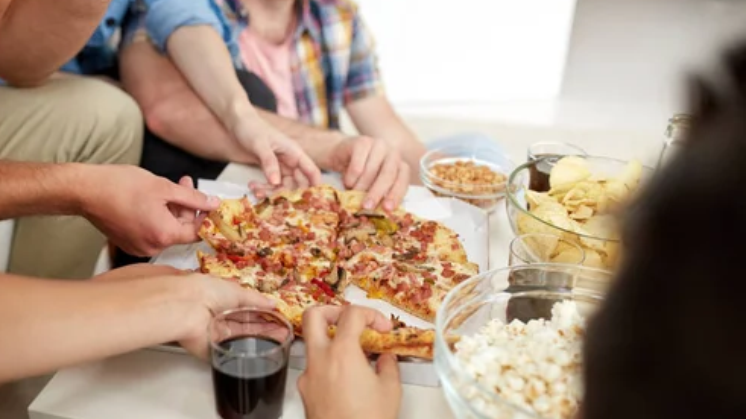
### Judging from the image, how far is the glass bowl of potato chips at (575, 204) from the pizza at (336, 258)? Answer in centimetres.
28.3 cm

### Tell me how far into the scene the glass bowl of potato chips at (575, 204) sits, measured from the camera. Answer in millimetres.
1508 mm

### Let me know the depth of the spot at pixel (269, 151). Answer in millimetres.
1699 mm

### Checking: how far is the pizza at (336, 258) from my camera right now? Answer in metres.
1.540 m

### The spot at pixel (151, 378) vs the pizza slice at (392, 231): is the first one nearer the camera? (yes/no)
Yes

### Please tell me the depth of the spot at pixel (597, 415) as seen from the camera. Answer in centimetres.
89.3 cm

